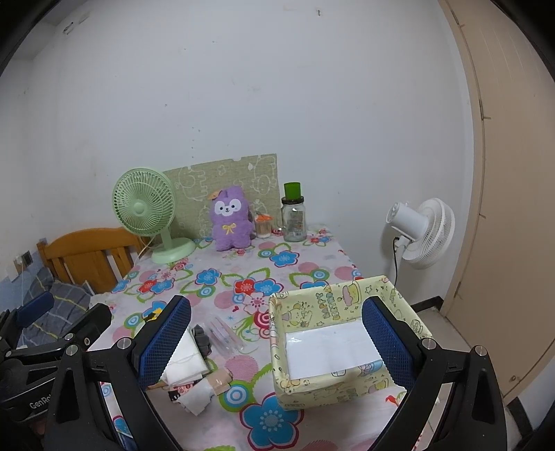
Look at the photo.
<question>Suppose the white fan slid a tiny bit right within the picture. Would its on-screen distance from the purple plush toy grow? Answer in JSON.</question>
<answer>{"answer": "yes"}</answer>
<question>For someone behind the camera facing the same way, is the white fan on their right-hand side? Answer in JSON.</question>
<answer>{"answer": "yes"}</answer>
